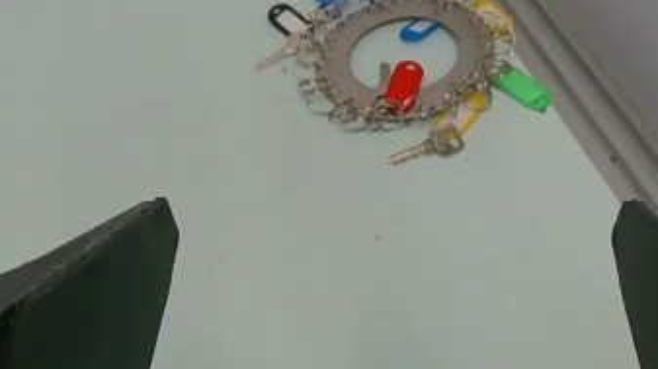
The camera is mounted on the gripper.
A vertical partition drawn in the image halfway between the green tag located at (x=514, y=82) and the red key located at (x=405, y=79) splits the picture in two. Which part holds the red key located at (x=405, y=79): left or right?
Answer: left
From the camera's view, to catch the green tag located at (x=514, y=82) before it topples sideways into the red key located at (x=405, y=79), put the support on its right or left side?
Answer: left
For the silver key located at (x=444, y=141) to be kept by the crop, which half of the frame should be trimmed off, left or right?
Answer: left
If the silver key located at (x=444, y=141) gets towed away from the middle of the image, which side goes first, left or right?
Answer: right
